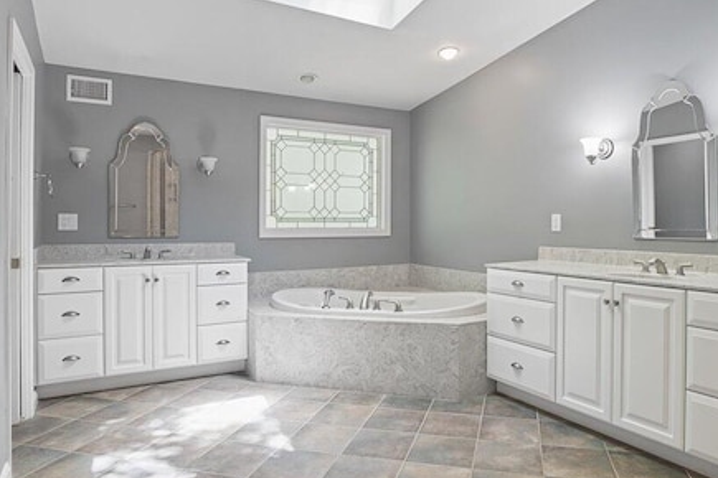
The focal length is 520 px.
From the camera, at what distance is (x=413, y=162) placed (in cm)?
503

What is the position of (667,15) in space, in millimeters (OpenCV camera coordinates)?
(1749, -1267, 2713)

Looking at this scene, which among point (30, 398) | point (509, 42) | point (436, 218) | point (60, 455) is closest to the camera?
point (60, 455)

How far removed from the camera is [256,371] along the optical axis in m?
3.68

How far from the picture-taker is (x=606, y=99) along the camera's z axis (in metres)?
3.10

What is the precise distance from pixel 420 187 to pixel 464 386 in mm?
2219

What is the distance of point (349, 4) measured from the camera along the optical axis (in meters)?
3.34

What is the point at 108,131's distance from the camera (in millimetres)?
3962

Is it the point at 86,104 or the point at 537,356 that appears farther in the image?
the point at 86,104

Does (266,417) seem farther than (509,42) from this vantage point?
No

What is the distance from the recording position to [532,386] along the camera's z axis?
9.65 feet

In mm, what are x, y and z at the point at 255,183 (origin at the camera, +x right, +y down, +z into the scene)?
(-857, -471, 4424)

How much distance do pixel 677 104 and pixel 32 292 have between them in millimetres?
3803

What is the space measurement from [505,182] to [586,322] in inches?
61.6

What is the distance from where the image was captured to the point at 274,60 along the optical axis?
3.87 metres

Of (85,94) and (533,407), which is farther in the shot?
(85,94)

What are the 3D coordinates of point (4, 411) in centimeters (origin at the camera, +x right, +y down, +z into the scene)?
(-140, 68, 223)

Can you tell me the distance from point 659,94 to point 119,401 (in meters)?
3.67

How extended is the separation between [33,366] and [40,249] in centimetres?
83

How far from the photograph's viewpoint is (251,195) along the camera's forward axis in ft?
14.5

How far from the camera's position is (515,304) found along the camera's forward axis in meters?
3.04

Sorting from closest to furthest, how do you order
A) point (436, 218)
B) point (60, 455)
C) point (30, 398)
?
1. point (60, 455)
2. point (30, 398)
3. point (436, 218)

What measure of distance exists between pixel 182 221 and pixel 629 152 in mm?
3267
